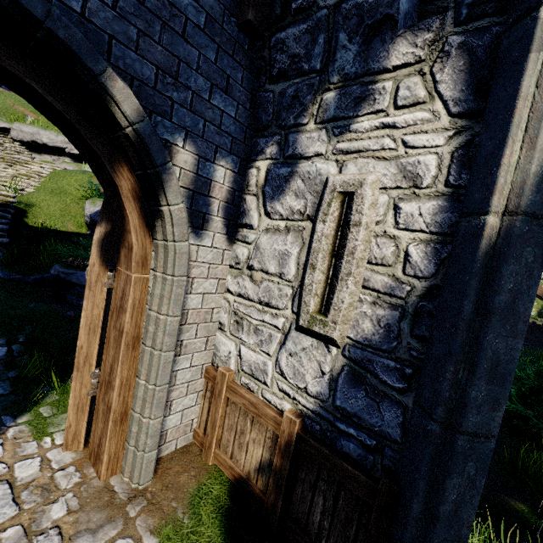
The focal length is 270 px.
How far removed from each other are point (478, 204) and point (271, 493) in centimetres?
304

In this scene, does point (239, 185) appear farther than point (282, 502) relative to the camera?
Yes

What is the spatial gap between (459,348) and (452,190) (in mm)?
1113

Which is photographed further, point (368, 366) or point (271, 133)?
point (271, 133)

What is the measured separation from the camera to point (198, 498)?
2811 millimetres

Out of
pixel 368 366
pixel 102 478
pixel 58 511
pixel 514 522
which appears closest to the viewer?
pixel 368 366

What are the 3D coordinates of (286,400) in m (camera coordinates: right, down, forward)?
(0.15, 1.31, 2.76)

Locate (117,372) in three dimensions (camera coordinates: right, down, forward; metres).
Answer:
(-1.53, 1.00, 2.69)

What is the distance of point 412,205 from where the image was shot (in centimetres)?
213

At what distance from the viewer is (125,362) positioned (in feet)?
8.93

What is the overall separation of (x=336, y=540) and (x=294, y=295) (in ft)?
6.90

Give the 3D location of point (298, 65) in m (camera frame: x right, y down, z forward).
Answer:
(0.28, -2.15, 2.84)

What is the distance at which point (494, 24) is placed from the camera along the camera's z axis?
72.1 inches

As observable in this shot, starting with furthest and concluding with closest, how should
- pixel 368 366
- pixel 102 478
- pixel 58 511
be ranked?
pixel 102 478, pixel 58 511, pixel 368 366

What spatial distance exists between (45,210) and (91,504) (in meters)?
12.4

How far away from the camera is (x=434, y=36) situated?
2047mm

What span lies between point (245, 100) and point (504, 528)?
583 cm

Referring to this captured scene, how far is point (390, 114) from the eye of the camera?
2283 millimetres

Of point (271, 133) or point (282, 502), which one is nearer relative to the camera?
point (282, 502)

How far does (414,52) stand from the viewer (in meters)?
2.14

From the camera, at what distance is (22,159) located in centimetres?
1433

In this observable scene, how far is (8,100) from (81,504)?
28463mm

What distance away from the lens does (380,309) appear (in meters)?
2.23
